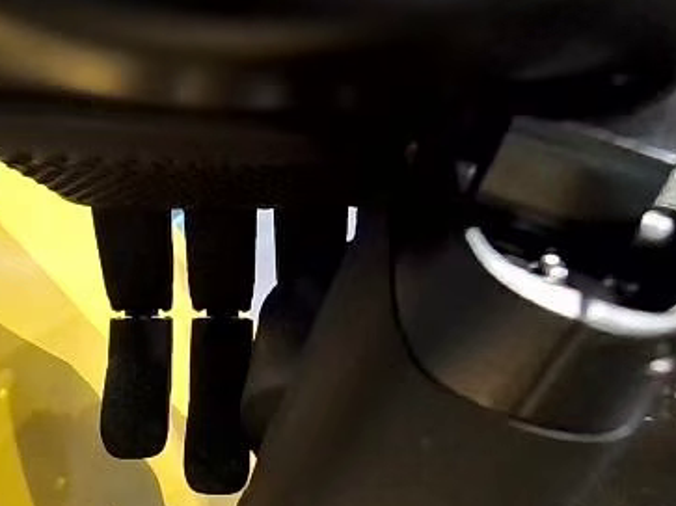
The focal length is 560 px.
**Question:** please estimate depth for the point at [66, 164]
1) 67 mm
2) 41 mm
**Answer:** 1

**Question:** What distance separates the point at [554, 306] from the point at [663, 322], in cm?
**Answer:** 0.9 cm

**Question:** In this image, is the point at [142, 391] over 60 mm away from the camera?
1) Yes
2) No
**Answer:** 1

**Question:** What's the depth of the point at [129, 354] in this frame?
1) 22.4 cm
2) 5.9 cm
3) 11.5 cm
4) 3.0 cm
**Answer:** 3

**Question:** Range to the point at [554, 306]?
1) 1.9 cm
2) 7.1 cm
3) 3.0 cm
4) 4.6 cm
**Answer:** 4

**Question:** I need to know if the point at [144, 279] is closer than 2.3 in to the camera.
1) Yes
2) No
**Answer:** 2

